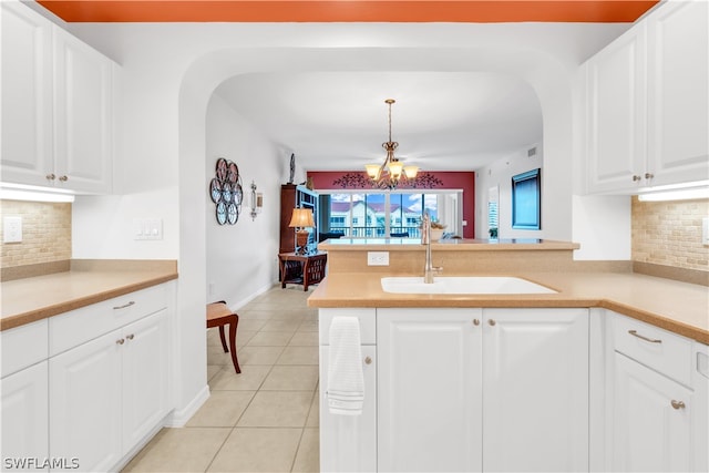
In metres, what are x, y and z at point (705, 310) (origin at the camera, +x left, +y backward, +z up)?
(-1.14, -1.18, -0.24)

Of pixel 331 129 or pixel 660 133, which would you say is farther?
pixel 331 129

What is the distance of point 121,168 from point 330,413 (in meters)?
1.69

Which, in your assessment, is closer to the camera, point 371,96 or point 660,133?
point 660,133

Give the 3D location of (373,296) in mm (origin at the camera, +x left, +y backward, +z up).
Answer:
(-75, -1408, -233)

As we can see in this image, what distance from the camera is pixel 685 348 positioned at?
1.05 m

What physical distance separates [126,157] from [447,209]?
8.31m

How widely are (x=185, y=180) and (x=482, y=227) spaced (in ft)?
25.9

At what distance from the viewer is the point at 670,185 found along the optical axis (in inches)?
57.3

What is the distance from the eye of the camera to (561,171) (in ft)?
6.89

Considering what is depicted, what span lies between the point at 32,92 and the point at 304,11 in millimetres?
1274

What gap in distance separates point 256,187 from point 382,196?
4.66 metres

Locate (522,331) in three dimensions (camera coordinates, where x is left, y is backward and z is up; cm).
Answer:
(-64, -138, -36)

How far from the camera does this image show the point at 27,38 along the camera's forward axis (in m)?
1.48

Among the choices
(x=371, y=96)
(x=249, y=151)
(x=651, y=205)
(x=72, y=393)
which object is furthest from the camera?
(x=249, y=151)

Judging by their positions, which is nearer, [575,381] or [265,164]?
[575,381]

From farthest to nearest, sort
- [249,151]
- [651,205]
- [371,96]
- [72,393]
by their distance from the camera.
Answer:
1. [249,151]
2. [371,96]
3. [651,205]
4. [72,393]

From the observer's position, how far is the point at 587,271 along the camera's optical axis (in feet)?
6.65

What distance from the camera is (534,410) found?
139 centimetres

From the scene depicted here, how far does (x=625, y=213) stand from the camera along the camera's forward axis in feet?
6.68

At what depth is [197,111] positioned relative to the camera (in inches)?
85.8

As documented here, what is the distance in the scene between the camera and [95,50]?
1.83m

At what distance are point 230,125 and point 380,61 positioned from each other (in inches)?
102
